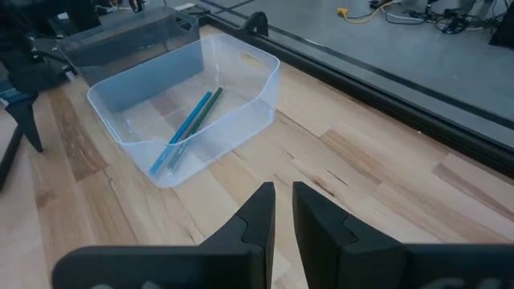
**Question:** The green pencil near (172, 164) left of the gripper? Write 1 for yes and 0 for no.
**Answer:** 1

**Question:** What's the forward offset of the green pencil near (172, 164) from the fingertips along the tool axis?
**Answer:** 15.0 cm

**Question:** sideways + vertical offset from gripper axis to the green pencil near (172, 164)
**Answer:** 10.0 cm to the left, 5.6 cm down

